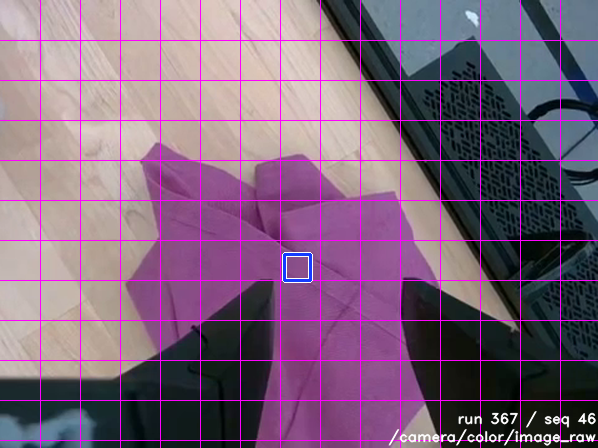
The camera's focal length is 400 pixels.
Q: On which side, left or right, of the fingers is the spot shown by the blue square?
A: left
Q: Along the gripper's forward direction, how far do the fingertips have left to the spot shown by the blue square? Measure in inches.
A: about 5.1 inches
